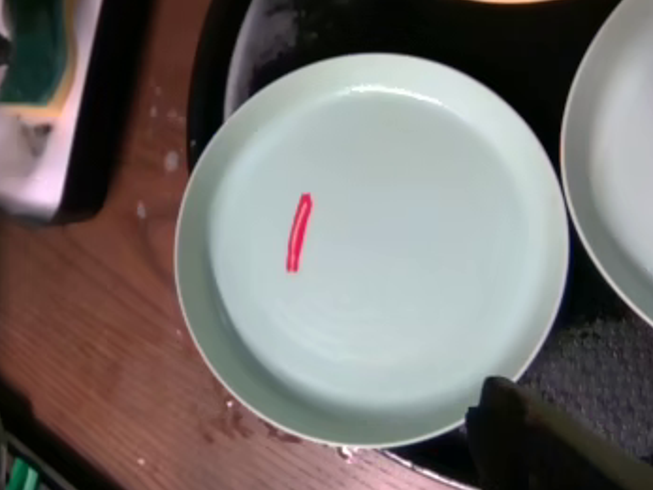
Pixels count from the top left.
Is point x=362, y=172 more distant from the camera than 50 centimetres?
No

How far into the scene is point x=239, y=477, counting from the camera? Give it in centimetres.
Around 35.0 centimetres

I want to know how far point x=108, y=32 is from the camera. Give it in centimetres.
Around 36.5 centimetres

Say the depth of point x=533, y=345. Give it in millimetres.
Around 266 millimetres

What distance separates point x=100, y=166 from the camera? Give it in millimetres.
Around 388 millimetres

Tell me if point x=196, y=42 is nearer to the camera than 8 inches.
No

